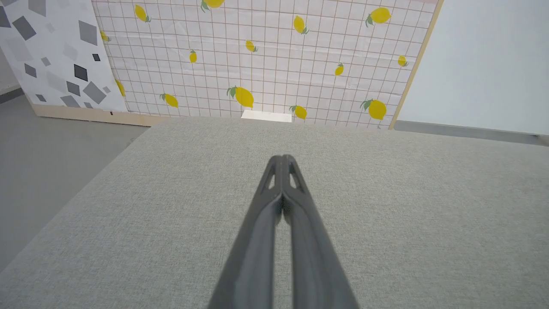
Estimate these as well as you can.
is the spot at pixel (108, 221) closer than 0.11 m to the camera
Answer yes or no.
No.

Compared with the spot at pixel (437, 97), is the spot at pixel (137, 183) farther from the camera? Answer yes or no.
No.

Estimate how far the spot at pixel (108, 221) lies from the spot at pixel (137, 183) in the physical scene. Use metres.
Approx. 0.059 m.

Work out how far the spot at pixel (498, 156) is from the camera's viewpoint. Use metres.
Approx. 0.373 m.

